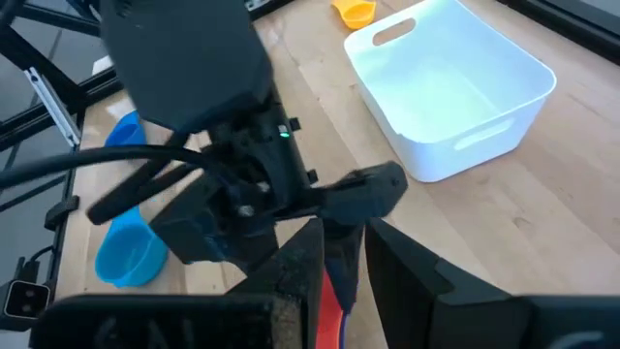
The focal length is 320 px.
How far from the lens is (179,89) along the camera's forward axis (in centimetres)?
12.5

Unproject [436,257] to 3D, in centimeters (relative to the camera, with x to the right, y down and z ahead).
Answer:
(3.0, 1.9, 7.4)

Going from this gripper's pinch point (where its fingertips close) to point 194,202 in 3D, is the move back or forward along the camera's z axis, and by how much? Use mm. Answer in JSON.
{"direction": "forward", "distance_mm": 50}

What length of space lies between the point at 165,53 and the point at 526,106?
0.270m

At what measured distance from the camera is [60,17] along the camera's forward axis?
20.50 inches

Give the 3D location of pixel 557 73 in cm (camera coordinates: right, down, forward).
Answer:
(28.0, -11.6, 35.3)

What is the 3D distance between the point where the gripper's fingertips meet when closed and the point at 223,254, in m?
0.086

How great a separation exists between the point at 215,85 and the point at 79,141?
0.586m

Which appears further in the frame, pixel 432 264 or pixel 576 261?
pixel 576 261

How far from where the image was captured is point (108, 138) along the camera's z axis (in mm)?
493

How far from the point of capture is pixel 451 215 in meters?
0.299

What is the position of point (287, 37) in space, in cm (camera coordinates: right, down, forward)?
(-4.3, -24.6, 55.7)

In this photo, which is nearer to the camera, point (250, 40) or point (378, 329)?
point (250, 40)

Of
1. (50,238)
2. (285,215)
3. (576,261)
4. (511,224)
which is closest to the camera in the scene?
(285,215)

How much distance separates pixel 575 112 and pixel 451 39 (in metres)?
0.158

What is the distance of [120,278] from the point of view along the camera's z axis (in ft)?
1.069

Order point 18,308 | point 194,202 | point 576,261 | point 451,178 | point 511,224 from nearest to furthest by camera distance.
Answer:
point 194,202, point 576,261, point 511,224, point 451,178, point 18,308

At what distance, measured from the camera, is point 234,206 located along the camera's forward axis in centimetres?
16.5

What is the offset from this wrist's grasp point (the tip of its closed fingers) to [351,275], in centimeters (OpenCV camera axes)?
(1.6, 4.8, 9.9)

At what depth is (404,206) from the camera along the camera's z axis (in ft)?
1.047

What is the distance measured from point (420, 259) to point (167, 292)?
34.7cm

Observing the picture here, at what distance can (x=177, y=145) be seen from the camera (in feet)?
0.487

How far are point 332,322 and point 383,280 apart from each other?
0.152 metres

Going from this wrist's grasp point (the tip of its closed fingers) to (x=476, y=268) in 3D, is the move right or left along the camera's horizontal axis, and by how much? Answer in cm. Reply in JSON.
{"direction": "right", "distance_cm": 13.1}

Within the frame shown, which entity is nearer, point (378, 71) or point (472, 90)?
point (472, 90)

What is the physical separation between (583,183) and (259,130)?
0.293m

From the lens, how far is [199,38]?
0.123 metres
